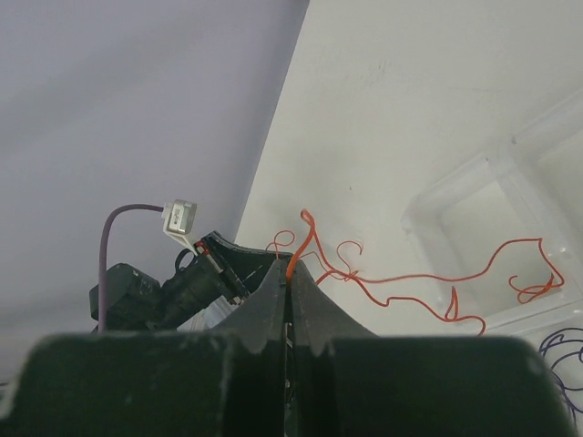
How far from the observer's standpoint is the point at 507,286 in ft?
1.275

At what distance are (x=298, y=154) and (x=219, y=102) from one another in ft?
0.757

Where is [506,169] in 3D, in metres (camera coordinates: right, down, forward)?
(0.205, -0.051, 0.337)

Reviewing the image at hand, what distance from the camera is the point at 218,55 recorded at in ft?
2.464

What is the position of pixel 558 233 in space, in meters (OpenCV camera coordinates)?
(0.226, 0.009, 0.298)

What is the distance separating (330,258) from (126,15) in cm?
56.5

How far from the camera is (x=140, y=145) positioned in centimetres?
72.1

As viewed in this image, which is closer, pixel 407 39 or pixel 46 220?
pixel 407 39

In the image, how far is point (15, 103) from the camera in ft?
1.919

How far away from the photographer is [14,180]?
24.41 inches

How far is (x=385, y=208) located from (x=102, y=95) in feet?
1.805

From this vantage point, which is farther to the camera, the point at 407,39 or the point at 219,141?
the point at 219,141

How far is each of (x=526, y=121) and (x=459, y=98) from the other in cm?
9.2

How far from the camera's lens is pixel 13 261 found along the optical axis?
0.661 m

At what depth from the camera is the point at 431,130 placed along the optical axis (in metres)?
0.489

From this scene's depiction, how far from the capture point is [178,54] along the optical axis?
0.704 meters

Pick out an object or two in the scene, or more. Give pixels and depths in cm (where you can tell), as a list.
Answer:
- tray [455,187]: 41.7 cm
- long thin red cable [429,276]

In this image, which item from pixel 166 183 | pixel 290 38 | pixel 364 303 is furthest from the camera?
pixel 290 38
